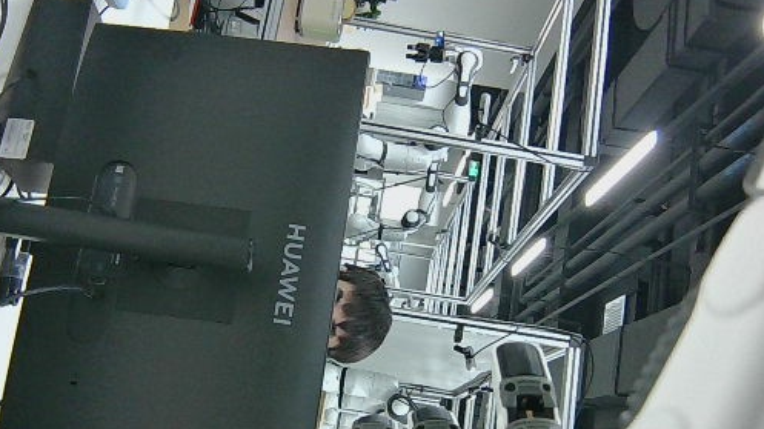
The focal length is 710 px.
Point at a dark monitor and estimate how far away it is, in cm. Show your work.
Pixel: (162, 391)
Edge pixels: (35, 257), (333, 300)
Apparent size = √((333 − 35)² + (300 − 257)²) = 301 px
Real size ≈ 31.5 cm
Distance from the camera = focal length × real size ÷ apparent size = 710 × 31.5 ÷ 301 = 74.3 cm
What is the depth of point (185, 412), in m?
0.705
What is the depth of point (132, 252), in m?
0.658
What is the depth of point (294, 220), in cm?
74.2
